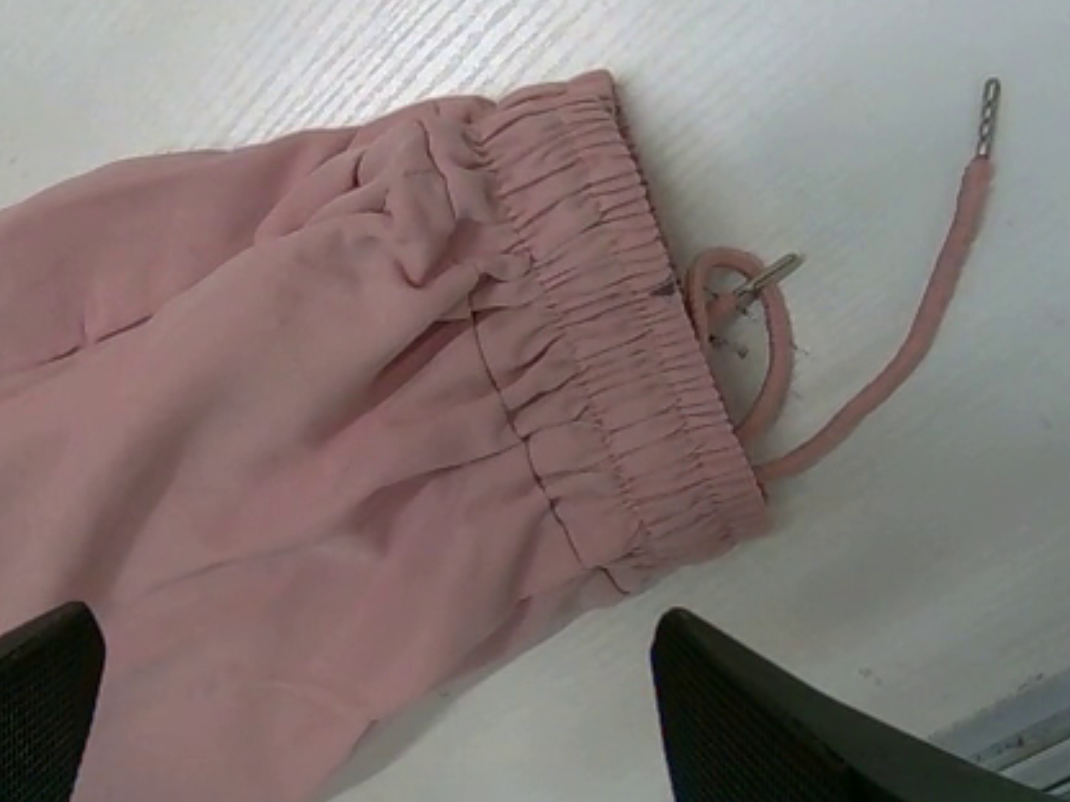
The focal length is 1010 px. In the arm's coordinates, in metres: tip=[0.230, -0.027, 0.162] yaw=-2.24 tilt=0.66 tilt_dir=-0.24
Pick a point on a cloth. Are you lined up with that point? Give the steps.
Cloth: pixel (343, 407)
Going straight down, the gripper lands at: (535, 450)
Gap right in the image ~ -0.049 m
Gap up in the image ~ 0.010 m
Image right, in the arm's axes = (cos(yaw), sin(yaw)) = (cos(-2.24), sin(-2.24)) = (-0.620, -0.784)
Image up, in the arm's axes = (-sin(yaw), cos(yaw)) = (0.784, -0.620)
Move = gap right * image right + gap up * image up = -0.049 * (-0.620, -0.784) + 0.010 * (0.784, -0.620) = (0.038, 0.032) m
New position = tip + move = (0.230, -0.027) + (0.038, 0.032) = (0.268, 0.005) m
Length of the move = sqrt(0.038**2 + 0.032**2) = 0.050 m
Lined up (within 0.02 m)? 0.050 >= 0.02, so no
